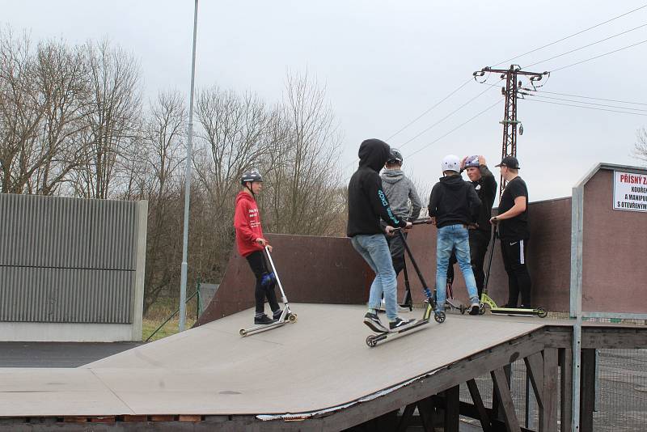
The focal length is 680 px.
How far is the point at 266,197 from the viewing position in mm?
26422

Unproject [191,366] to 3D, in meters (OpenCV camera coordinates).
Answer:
(-1.59, 1.81, 8.19)

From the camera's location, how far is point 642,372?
52.4 ft

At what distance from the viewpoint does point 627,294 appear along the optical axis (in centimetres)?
636

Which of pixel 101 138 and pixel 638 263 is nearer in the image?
pixel 638 263

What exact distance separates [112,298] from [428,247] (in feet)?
36.1

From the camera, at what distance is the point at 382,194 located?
5906 mm

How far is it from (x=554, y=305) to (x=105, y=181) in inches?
938

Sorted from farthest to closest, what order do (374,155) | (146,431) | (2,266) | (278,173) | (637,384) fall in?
(278,173), (2,266), (637,384), (374,155), (146,431)

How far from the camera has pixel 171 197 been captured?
102ft

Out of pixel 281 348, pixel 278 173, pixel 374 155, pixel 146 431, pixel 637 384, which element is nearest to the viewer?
pixel 146 431

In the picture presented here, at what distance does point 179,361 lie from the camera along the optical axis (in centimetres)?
872

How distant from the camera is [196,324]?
36.9 ft

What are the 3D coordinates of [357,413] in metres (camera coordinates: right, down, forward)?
(0.23, 1.38, 4.74)

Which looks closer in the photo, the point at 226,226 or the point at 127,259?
the point at 127,259

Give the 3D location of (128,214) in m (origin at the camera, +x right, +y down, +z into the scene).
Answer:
(-5.43, -0.03, 19.02)

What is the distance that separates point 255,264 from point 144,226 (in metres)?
11.2

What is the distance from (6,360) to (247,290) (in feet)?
18.2

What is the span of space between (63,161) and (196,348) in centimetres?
1909

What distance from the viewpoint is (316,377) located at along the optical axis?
5863 mm

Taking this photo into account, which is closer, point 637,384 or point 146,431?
point 146,431

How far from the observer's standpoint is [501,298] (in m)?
8.41

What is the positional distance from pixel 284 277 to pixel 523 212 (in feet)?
16.8
